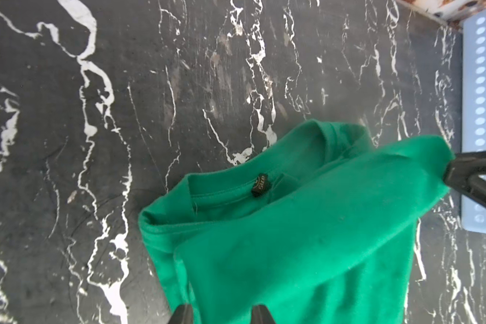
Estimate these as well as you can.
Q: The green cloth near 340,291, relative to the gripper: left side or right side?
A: right
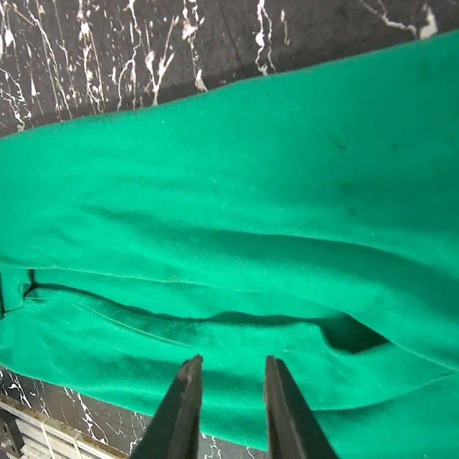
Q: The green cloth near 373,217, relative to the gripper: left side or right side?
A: right
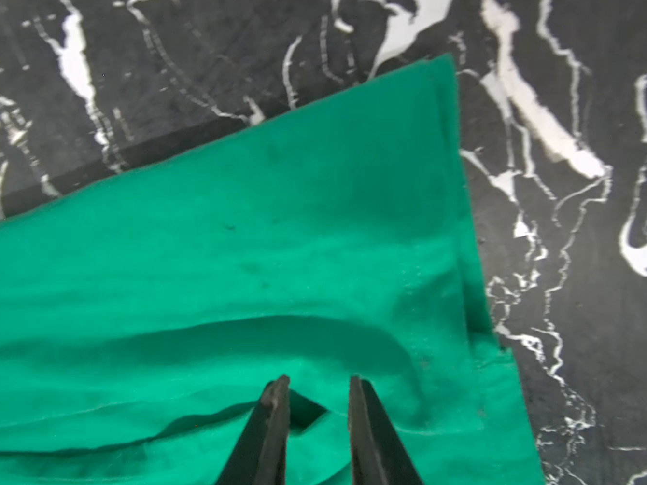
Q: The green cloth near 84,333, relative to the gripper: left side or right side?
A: left
